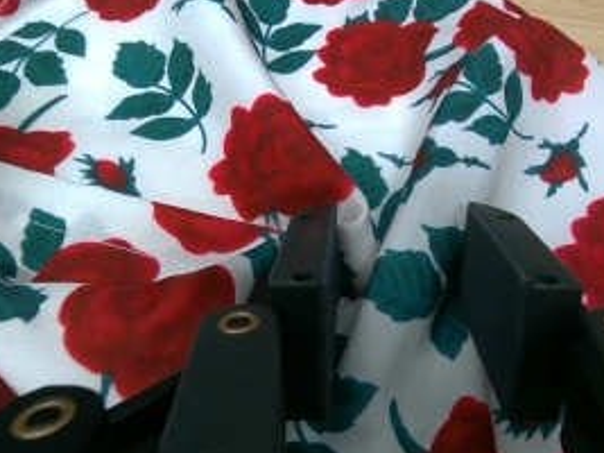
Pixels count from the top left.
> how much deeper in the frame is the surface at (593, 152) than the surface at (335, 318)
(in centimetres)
3.4cm
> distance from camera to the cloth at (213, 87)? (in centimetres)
13.3cm
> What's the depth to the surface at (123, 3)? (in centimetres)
15.6cm
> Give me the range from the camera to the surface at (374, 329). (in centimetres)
8.5cm
